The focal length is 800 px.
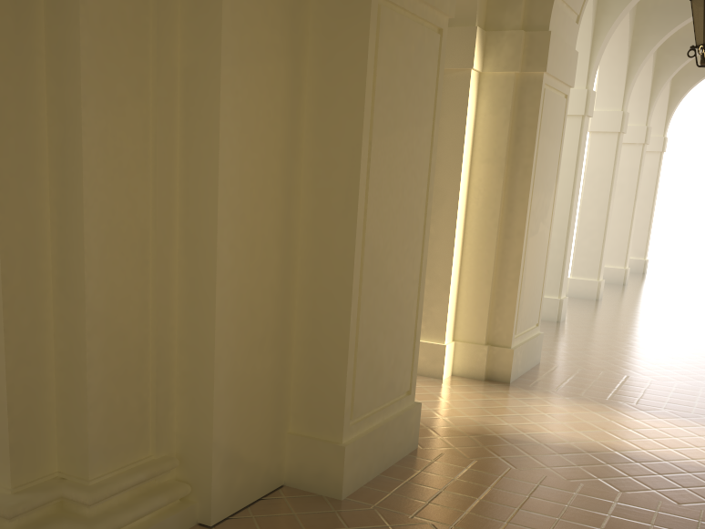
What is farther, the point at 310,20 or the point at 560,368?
the point at 560,368

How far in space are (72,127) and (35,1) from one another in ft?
2.11

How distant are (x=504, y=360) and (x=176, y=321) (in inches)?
221

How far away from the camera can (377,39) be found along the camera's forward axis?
5.60m

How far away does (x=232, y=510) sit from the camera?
17.4 ft

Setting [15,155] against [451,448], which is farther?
[451,448]

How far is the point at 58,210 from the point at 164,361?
1.16m

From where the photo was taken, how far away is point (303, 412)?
5.87 meters

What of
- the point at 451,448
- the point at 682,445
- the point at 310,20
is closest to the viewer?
the point at 310,20

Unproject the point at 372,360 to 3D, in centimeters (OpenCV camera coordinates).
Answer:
(16, 73, 608)

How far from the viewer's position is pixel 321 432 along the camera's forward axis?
582cm

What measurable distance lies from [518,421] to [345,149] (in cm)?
389

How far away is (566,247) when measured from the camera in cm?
1460

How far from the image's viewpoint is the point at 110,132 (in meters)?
4.50

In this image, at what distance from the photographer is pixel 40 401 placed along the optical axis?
4.47 meters

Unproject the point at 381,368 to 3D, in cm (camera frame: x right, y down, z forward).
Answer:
(23, 81, 624)

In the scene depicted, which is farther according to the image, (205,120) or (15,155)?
(205,120)

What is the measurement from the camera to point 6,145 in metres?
4.18

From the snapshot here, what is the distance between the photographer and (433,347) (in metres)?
9.73

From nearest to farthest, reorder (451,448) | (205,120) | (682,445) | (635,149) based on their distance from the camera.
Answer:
(205,120) → (451,448) → (682,445) → (635,149)

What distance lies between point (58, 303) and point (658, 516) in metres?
4.49

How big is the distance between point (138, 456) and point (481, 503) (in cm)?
258

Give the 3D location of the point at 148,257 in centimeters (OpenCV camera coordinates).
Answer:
(-124, -4, 486)
